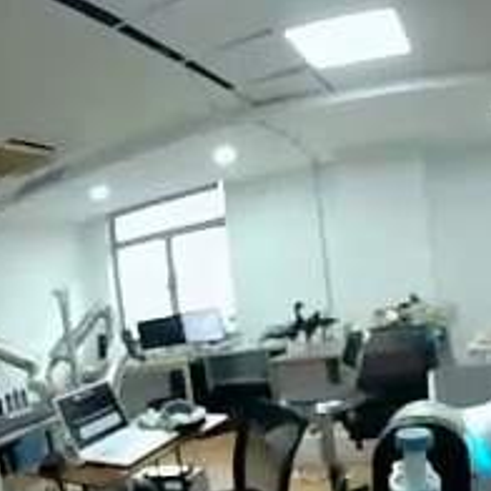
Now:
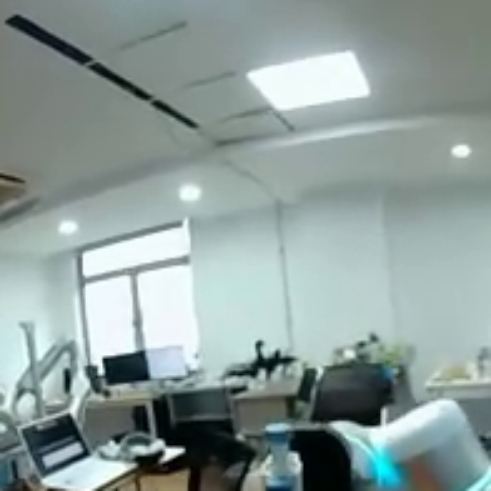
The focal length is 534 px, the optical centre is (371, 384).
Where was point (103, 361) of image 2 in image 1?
[138, 326]
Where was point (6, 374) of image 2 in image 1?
[39, 344]
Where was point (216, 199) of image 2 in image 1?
[252, 160]
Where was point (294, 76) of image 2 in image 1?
[333, 33]
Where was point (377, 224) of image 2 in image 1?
[416, 184]
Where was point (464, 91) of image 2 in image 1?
out of view
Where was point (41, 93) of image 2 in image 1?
[68, 58]
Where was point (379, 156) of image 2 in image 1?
[419, 115]
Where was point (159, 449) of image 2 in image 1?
[200, 417]
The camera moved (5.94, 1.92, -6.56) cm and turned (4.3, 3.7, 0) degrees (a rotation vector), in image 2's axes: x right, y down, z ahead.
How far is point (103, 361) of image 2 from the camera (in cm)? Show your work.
Match in image 1: (138, 326)
Lens distortion: too large to triangulate
Depth ≈ 542.6 cm
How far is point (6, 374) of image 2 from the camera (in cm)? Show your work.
Match in image 1: (39, 344)
Lens distortion: too large to triangulate
Depth ≈ 461.3 cm
